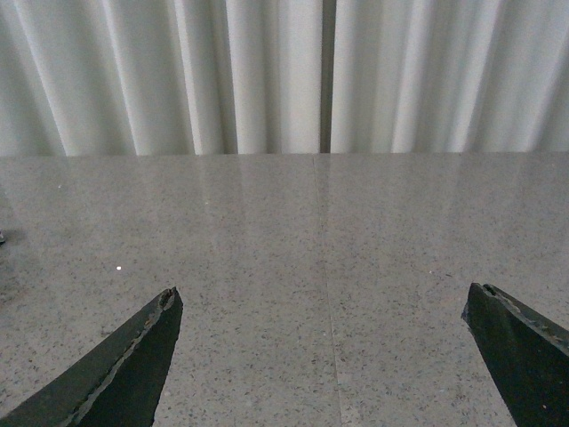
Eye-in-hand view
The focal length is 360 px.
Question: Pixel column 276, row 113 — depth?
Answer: 673 mm

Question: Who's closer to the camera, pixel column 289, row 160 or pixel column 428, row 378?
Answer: pixel column 428, row 378

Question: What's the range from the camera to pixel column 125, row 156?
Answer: 666 mm

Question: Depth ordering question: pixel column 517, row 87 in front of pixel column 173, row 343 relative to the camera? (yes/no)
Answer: no

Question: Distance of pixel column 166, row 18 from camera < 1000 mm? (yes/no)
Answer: yes

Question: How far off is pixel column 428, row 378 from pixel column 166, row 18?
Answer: 656 mm

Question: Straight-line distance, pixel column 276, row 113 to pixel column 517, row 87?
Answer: 440 mm

